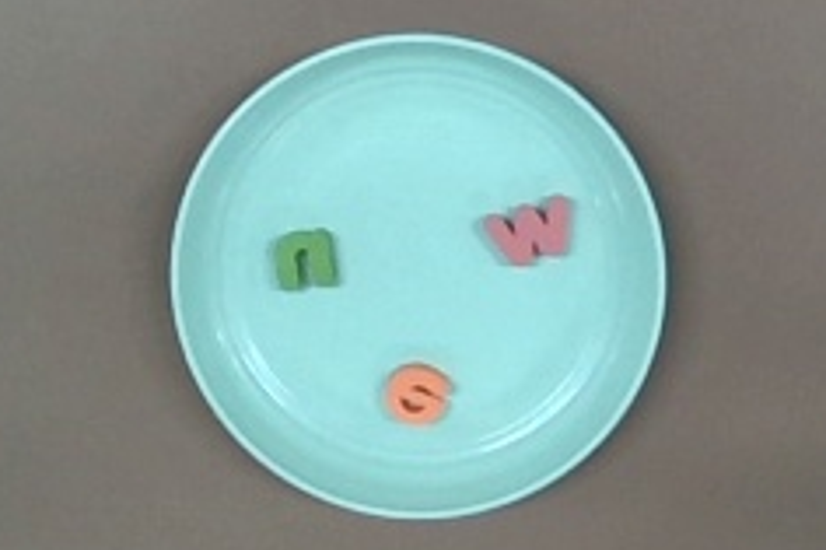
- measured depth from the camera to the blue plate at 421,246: 56.1 centimeters
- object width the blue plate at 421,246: 19.8 centimeters
